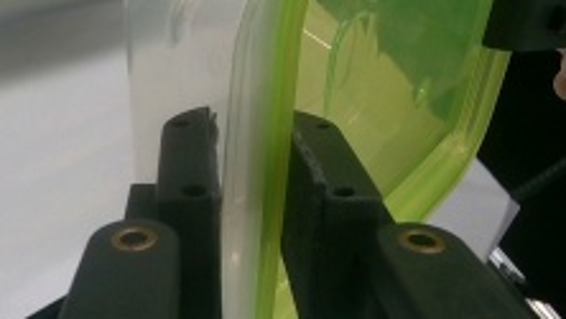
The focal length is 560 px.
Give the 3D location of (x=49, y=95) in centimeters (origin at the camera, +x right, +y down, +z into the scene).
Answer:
(-12.6, -3.5, 28.6)

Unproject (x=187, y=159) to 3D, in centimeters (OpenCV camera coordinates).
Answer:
(-1.7, 0.0, 9.5)

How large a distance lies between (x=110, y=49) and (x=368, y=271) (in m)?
0.289

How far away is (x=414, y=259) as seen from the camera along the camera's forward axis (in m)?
0.075

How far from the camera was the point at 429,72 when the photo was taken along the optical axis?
0.212 metres

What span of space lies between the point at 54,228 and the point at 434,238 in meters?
0.212

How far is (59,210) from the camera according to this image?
25.4 cm

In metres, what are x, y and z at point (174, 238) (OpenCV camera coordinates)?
(-0.015, 0.011, 0.074)

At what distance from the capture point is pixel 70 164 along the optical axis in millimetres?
272

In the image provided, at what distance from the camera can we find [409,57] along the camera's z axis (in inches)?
7.97

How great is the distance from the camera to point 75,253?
248 millimetres

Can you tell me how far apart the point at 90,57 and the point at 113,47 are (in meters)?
0.021

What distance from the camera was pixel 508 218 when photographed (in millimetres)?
505

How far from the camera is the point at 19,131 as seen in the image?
263 millimetres

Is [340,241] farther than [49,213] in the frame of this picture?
No

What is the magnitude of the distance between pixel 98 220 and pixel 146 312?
21.9cm

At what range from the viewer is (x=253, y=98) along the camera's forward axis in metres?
0.098

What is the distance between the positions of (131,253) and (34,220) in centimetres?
19.9
